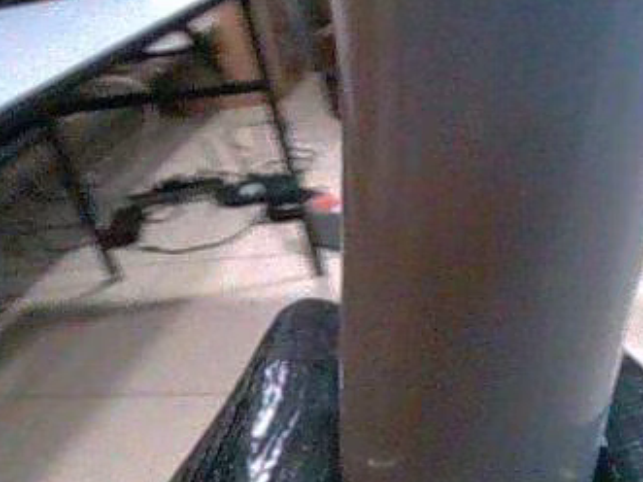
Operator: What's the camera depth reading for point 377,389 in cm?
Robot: About 5cm
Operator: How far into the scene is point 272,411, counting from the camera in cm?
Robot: About 7cm
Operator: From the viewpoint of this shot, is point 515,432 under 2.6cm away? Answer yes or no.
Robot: No
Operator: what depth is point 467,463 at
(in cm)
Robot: About 5cm
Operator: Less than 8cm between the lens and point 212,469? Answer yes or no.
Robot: Yes
